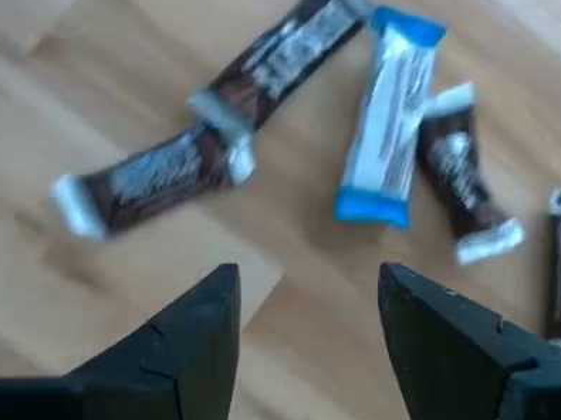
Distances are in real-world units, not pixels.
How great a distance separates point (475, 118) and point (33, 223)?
0.665ft

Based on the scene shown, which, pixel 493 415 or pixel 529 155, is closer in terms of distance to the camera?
pixel 493 415

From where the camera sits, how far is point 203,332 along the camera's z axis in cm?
7.0

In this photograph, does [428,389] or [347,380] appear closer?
[428,389]

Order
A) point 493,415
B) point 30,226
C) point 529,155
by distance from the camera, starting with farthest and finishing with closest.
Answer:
point 529,155, point 30,226, point 493,415

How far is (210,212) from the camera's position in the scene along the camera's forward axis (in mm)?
200

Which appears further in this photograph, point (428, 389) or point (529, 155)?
point (529, 155)

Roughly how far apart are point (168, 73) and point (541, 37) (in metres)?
0.18

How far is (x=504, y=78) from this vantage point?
220mm

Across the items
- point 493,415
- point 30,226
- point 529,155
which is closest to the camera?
point 493,415

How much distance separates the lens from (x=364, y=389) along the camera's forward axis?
20.5 cm

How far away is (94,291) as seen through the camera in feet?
0.63

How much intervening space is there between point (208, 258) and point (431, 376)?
5.21 inches

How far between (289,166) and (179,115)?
5.3cm

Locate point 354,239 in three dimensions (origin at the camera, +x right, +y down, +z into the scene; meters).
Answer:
(0.033, 0.013, 0.207)

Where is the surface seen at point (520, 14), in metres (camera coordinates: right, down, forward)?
(0.116, -0.095, 0.222)

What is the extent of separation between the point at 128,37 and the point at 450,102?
0.476 ft

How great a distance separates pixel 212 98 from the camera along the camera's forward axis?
191 mm

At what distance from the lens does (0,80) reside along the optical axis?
191 millimetres

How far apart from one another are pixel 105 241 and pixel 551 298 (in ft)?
0.67

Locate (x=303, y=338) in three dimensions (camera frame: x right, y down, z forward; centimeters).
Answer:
(1.0, 5.6, 20.3)

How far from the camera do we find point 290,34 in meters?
0.20

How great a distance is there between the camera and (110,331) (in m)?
0.19
